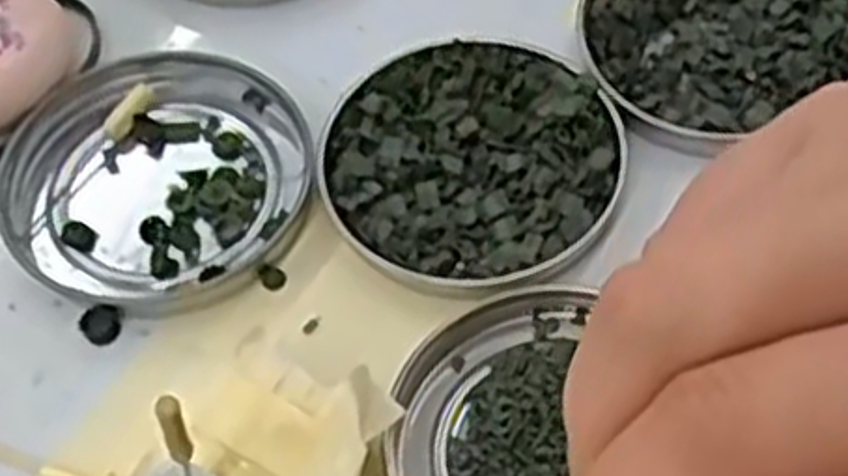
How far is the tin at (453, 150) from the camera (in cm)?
32.6
